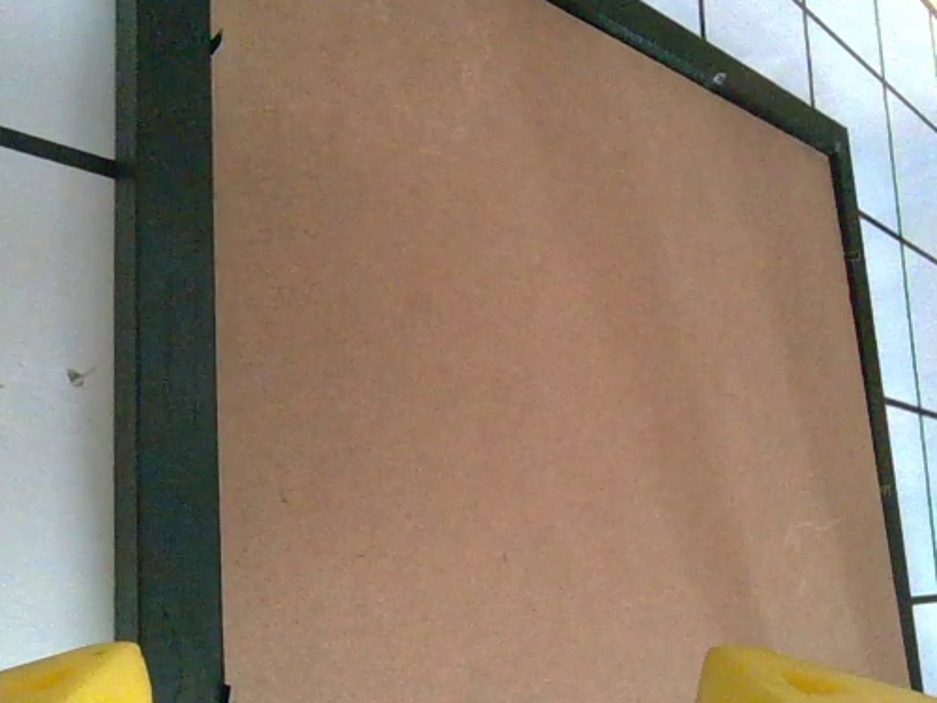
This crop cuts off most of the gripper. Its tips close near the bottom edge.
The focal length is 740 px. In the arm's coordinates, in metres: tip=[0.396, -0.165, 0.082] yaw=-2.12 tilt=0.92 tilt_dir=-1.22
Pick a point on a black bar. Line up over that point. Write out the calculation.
Black bar: pixel (167, 533)
Where the gripper would land: (212, 641)
Offset right in the picture ≈ -0.010 m
Offset up in the picture ≈ 0.021 m
Picture right, in the arm's axes = (cos(yaw), sin(yaw)) = (cos(-2.12), sin(-2.12)) = (-0.522, -0.853)
Picture up, in the arm's axes = (-sin(yaw), cos(yaw)) = (0.853, -0.522)
Move = offset right × picture right + offset up × picture up = -0.010 × (-0.522, -0.853) + 0.021 × (0.853, -0.522) = (0.023, -0.002) m
New position = tip + move = (0.396, -0.165) + (0.023, -0.002) = (0.419, -0.167) m
Length of the move = √(0.023² + (-0.002)²) = 0.023 m
Lined up before moving (within 0.02 m)? 0.023 ≥ 0.02, so no
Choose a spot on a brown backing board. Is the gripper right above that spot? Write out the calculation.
Brown backing board: pixel (548, 452)
Where the gripper would land: (212, 641)
Offset right in the picture ≈ 0.102 m
Offset up in the picture ≈ 0.047 m
Picture right, in the arm's axes = (cos(yaw), sin(yaw)) = (cos(-2.12), sin(-2.12)) = (-0.522, -0.853)
Picture up, in the arm's axes = (-sin(yaw), cos(yaw)) = (0.853, -0.522)
Move = offset right × picture right + offset up × picture up = 0.102 × (-0.522, -0.853) + 0.047 × (0.853, -0.522) = (-0.013, -0.112) m
New position = tip + move = (0.396, -0.165) + (-0.013, -0.112) = (0.383, -0.277) m
Length of the move = √((-0.013)² + (-0.112)²) = 0.113 m
Lined up (within 0.02 m)? 0.113 ≥ 0.02, so no
